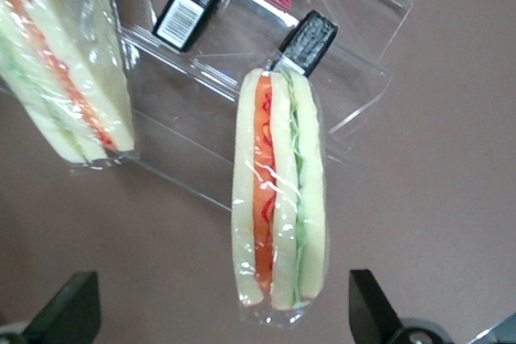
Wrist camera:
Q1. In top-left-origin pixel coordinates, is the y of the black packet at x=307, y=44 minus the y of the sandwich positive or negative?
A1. negative

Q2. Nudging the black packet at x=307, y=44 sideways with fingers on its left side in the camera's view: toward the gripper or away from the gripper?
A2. away from the gripper

